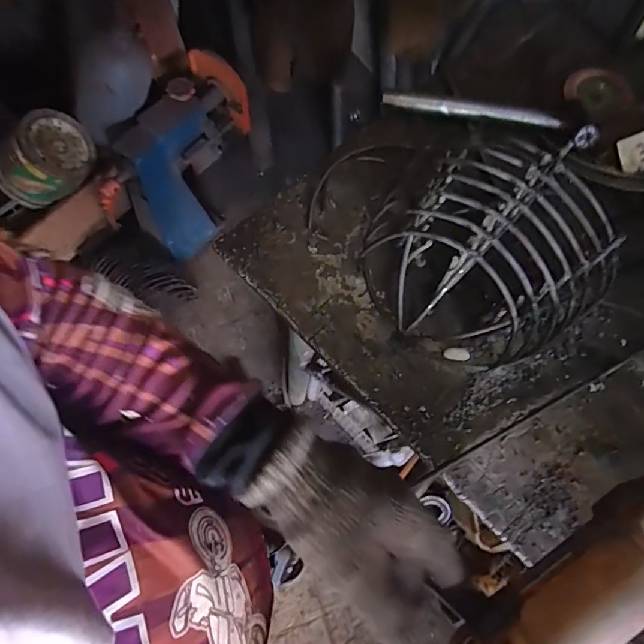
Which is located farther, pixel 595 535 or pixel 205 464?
pixel 595 535

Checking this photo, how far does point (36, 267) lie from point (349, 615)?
1.175 metres

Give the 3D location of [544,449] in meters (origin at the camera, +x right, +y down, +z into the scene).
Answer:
(0.211, 0.121, 0.433)

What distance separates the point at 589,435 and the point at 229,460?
1.166 feet

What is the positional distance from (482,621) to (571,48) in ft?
2.136

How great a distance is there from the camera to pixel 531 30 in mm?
603

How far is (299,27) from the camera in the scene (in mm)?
1072

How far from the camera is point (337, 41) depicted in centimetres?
112.6

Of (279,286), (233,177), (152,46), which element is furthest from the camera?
(233,177)

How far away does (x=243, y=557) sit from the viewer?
1.040ft

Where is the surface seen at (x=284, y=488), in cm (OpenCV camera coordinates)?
(-2.3, 10.0, 27.4)

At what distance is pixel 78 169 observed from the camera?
1.114 metres

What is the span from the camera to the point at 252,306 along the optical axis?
4.736ft

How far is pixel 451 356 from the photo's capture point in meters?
0.451

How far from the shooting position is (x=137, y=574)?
0.247 meters

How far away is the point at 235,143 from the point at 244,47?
28.3 centimetres

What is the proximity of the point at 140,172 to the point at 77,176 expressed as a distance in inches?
6.59

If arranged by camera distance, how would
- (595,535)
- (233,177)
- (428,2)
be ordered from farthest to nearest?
(233,177)
(428,2)
(595,535)

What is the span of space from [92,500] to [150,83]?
44.96 inches

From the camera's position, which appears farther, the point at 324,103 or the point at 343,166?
the point at 324,103

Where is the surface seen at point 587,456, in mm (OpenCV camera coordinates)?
(252, 127, 433)

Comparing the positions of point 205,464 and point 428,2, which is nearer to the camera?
point 205,464

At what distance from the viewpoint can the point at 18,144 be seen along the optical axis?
1.084m
